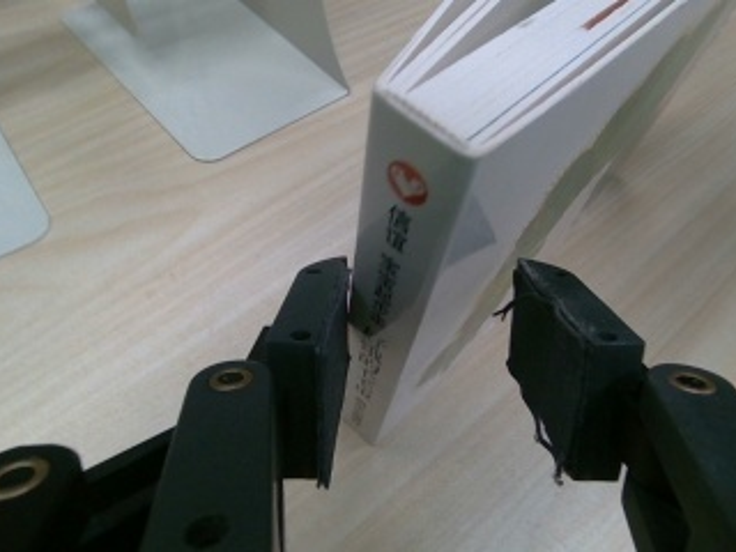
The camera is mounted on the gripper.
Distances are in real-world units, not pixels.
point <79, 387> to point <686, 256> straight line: 24.6 centimetres
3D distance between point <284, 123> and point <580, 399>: 20.2 centimetres
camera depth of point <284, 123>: 23.6 centimetres
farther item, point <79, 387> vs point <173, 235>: point <173, 235>
